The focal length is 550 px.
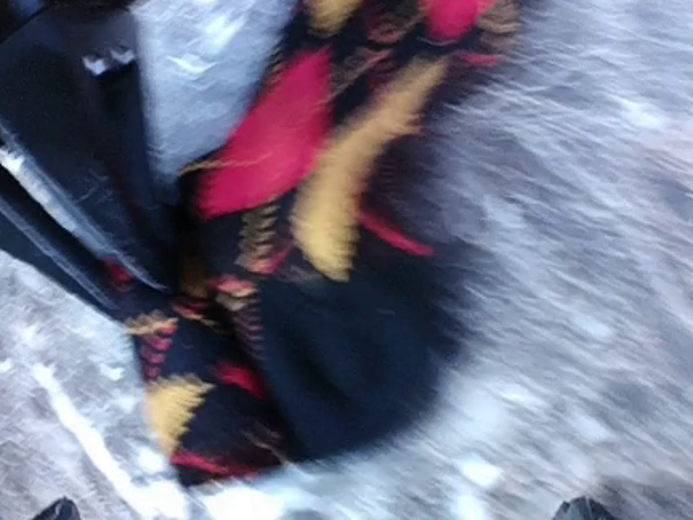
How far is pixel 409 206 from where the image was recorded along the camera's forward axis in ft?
0.436

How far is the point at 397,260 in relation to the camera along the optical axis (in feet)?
0.406

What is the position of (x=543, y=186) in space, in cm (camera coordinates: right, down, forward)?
(4.5, -1.7, 12.0)

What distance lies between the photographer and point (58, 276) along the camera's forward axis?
12.1cm

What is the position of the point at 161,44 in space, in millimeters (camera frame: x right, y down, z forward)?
(-71, -84, 193)

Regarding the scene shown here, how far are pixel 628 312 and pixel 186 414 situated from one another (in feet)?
0.321

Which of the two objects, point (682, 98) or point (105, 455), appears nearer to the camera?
point (682, 98)

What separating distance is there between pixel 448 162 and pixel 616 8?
0.204ft

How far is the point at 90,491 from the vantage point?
15.6 cm

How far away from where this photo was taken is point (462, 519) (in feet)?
0.359

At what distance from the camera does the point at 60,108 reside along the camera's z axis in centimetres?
9.2

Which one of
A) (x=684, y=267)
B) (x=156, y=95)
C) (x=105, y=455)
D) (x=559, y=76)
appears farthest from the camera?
(x=156, y=95)

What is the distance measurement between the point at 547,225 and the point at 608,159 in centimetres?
2.1

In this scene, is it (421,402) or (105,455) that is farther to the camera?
(105,455)

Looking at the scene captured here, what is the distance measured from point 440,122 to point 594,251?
5.0 centimetres

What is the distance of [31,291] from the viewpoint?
0.193 m

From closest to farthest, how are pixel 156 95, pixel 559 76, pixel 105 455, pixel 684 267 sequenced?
pixel 684 267
pixel 559 76
pixel 105 455
pixel 156 95

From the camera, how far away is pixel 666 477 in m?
0.094

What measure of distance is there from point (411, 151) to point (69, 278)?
90 mm

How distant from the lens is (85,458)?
161 millimetres

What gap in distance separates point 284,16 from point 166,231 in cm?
8.4

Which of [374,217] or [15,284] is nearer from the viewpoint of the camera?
[374,217]

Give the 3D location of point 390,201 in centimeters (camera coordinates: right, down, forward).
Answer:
(1.1, -1.4, 13.5)
